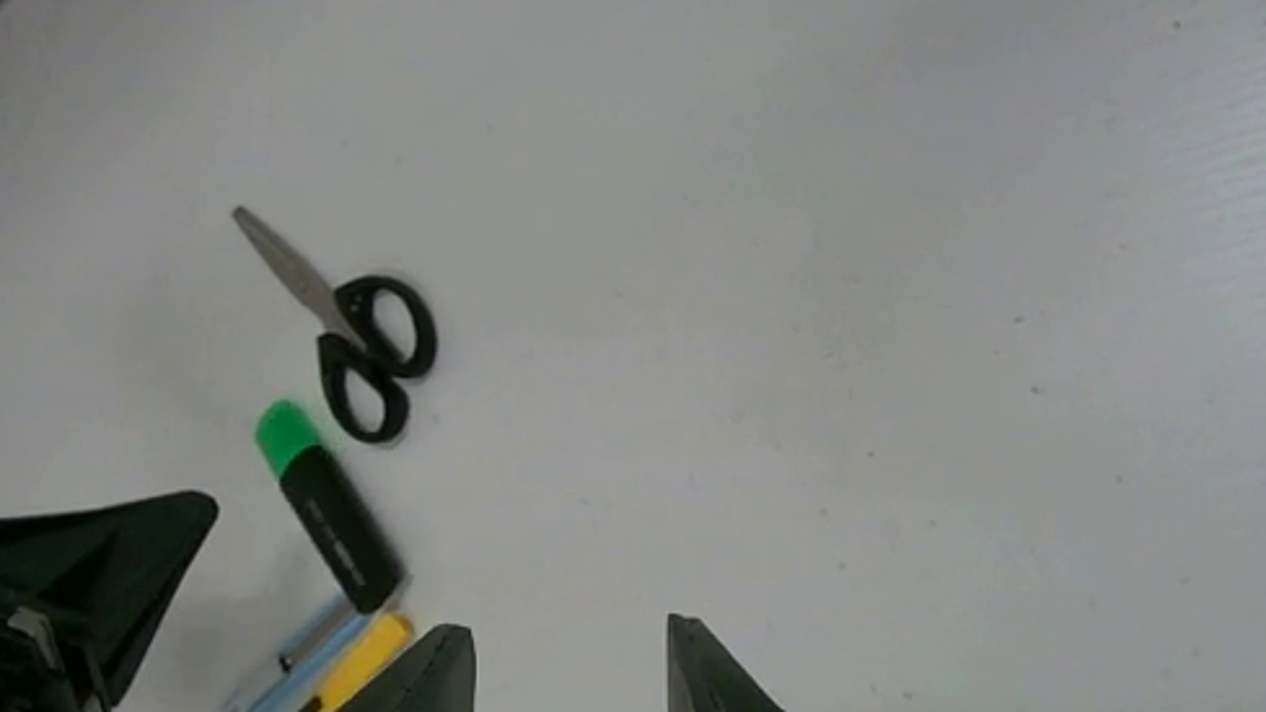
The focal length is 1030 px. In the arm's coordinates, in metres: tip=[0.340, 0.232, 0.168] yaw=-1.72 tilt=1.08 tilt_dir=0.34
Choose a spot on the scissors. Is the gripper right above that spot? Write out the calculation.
Scissors: pixel (355, 348)
Going straight down, the gripper lands at: (960, 591)
Gap right in the image ~ -0.234 m
Gap up in the image ~ 0.088 m
Image right, in the arm's axes = (cos(yaw), sin(yaw)) = (cos(-1.72), sin(-1.72)) = (-0.149, -0.989)
Image up, in the arm's axes = (-sin(yaw), cos(yaw)) = (0.989, -0.149)
Move = gap right * image right + gap up * image up = -0.234 * (-0.149, -0.989) + 0.088 * (0.989, -0.149) = (0.122, 0.218) m
New position = tip + move = (0.340, 0.232) + (0.122, 0.218) = (0.462, 0.450) m
Length of the move = sqrt(0.122**2 + 0.218**2) = 0.250 m
Lined up (within 0.02 m)? 0.250 >= 0.02, so no
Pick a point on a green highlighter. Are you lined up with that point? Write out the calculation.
Green highlighter: pixel (327, 503)
Going straight down, the gripper lands at: (960, 591)
Gap right in the image ~ -0.244 m
Gap up in the image ~ 0.028 m
Image right, in the arm's axes = (cos(yaw), sin(yaw)) = (cos(-1.72), sin(-1.72)) = (-0.149, -0.989)
Image up, in the arm's axes = (-sin(yaw), cos(yaw)) = (0.989, -0.149)
Move = gap right * image right + gap up * image up = -0.244 * (-0.149, -0.989) + 0.028 * (0.989, -0.149) = (0.064, 0.237) m
New position = tip + move = (0.340, 0.232) + (0.064, 0.237) = (0.404, 0.469) m
Length of the move = sqrt(0.064**2 + 0.237**2) = 0.245 m
Lined up (within 0.02 m)? 0.245 >= 0.02, so no
